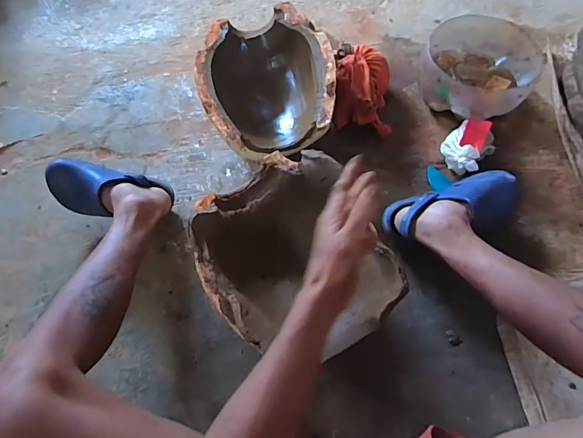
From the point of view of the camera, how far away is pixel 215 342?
74.5 cm

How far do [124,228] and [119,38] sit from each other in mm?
682

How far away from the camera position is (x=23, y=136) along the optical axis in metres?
0.916

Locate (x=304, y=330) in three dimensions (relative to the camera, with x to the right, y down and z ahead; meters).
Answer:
(0.011, 0.111, 0.411)

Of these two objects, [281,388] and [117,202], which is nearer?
[281,388]

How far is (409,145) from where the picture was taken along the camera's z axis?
0.926m

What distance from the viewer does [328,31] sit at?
108.2 cm

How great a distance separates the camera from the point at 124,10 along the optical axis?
109.9cm

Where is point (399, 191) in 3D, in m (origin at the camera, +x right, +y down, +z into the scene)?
(0.230, -0.062, 0.888)

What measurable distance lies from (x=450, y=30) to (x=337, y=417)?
0.929 metres

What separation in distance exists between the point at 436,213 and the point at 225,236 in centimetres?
37.7

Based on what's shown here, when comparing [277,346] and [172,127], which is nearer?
[277,346]

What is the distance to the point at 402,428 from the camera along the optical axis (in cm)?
70.5

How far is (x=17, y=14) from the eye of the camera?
3.508ft

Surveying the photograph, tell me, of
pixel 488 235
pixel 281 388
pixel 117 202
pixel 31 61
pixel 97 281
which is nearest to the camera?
pixel 281 388

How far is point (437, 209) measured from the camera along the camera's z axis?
0.746 metres

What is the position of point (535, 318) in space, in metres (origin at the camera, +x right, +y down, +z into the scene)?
(0.336, 0.136, 0.607)

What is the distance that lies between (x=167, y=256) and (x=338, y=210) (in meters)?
0.465

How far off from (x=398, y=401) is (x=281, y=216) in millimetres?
373

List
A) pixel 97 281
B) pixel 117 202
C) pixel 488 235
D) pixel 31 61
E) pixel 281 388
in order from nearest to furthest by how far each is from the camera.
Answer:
pixel 281 388 < pixel 97 281 < pixel 117 202 < pixel 488 235 < pixel 31 61

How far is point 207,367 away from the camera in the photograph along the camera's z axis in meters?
0.728

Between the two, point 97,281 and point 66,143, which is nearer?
point 97,281

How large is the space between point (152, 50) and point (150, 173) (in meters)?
0.389
